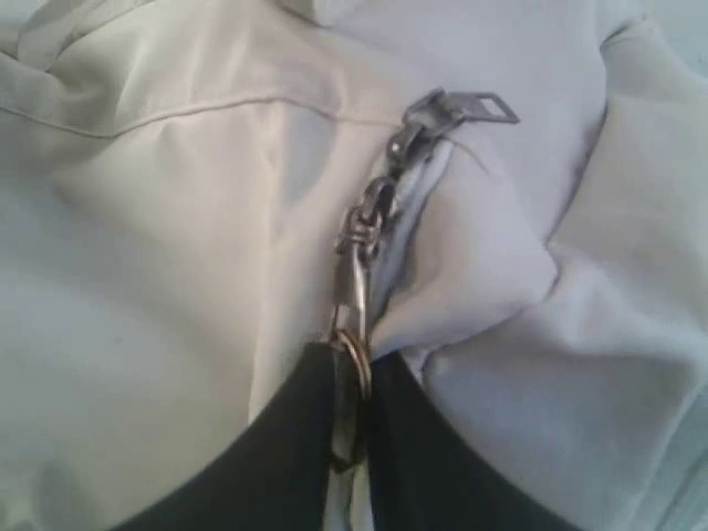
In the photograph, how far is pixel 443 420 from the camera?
0.281 ft

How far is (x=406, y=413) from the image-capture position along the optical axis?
8.8cm

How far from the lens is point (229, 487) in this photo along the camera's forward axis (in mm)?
66

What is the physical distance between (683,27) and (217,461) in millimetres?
298

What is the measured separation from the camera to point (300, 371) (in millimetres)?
101

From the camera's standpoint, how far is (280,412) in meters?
0.087

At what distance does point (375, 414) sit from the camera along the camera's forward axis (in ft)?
0.318

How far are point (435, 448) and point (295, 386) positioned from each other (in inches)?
1.10

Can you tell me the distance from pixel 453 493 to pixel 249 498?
25 millimetres

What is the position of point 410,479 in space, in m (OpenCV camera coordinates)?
(0.007, 0.030, 0.070)

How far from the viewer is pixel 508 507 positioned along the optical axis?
0.213 ft

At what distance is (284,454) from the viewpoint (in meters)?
0.075

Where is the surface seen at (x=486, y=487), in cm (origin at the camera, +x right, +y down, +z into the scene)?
(1.7, 3.1, 6.9)

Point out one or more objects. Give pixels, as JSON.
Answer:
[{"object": "pull ring", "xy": [362, 356]}]
